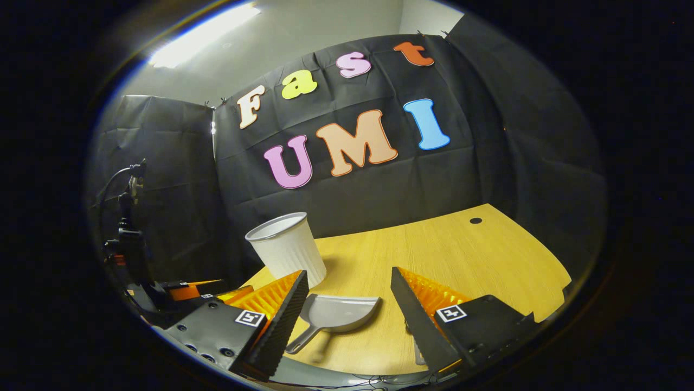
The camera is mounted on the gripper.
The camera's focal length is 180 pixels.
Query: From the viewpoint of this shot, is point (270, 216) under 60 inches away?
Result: Yes.
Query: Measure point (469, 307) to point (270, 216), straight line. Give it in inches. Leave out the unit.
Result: 35.7
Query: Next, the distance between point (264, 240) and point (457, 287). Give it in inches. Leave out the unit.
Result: 15.9
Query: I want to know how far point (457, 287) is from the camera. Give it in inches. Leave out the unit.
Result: 10.4
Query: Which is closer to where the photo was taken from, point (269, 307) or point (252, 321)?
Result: point (252, 321)
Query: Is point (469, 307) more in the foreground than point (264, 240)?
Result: Yes.
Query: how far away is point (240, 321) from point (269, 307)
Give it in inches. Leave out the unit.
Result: 1.0
